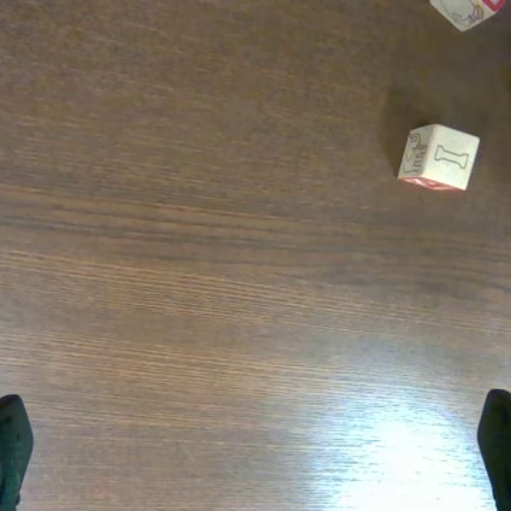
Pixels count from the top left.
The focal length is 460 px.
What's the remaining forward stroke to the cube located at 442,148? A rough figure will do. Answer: Approximately 19 cm.
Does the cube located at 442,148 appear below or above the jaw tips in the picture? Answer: Above.
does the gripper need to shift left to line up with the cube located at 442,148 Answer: No.
